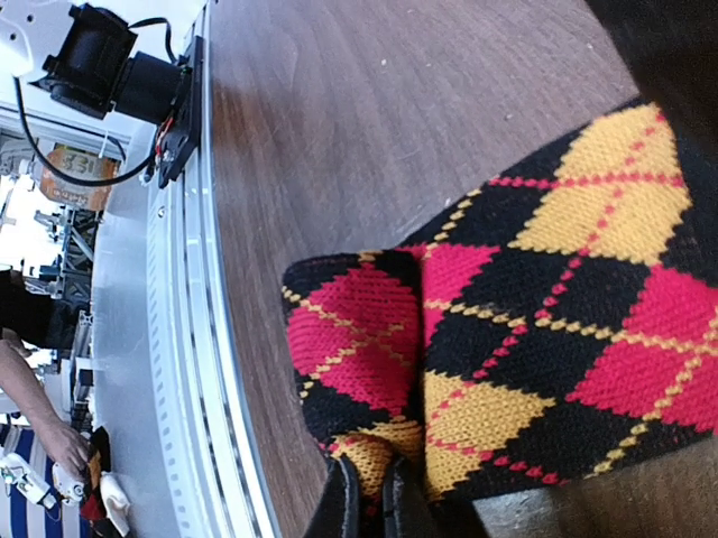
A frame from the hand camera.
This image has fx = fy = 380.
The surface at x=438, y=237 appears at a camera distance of 3.5 inches.
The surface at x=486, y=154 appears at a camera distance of 3.6 inches.
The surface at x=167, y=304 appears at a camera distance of 9.3 inches.
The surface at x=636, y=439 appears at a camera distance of 2.1 inches.
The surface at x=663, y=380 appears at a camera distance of 2.0 inches.
